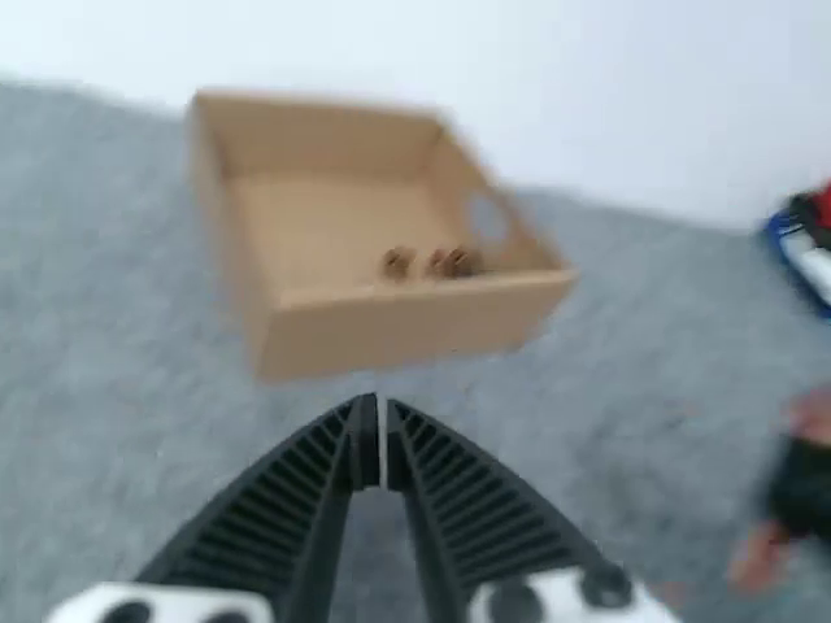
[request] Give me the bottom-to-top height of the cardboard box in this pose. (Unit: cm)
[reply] Its top is 6.4 cm up.
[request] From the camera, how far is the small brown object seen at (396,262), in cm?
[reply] The camera is 39.6 cm from the small brown object seen at (396,262).
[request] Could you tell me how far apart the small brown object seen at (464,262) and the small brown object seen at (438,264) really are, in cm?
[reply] 1.9 cm or so.
